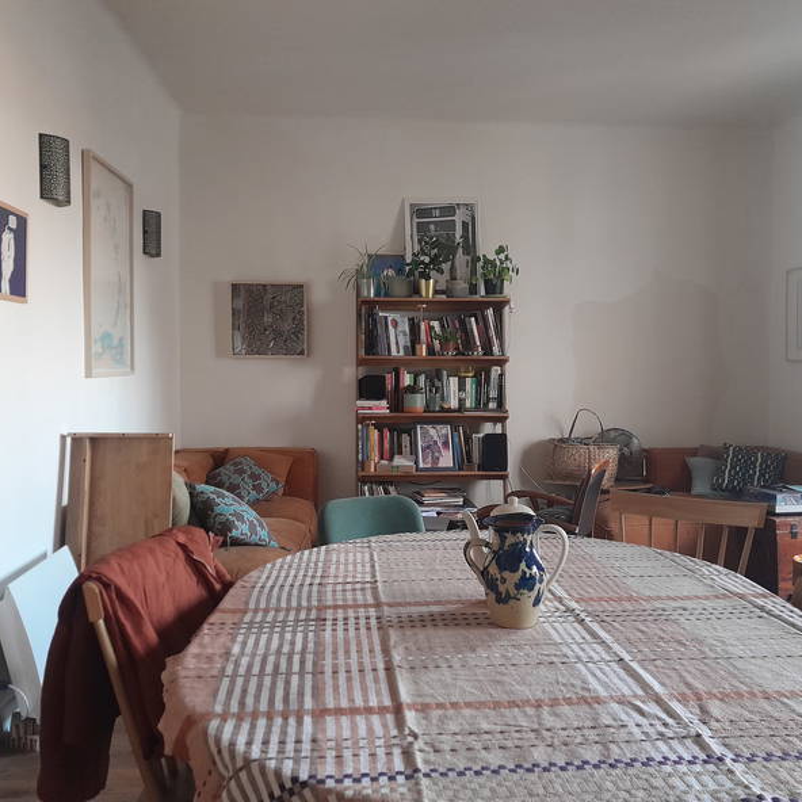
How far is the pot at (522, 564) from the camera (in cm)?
146.5
